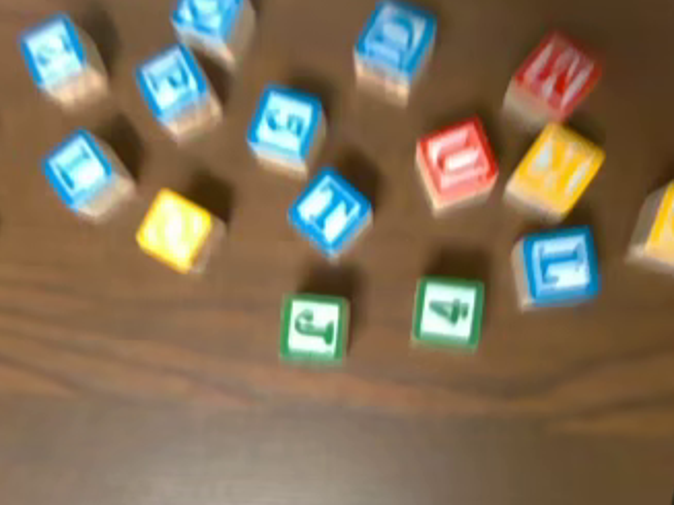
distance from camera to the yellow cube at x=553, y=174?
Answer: I'd say 30.7 cm.
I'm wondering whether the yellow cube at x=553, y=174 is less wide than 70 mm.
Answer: Yep
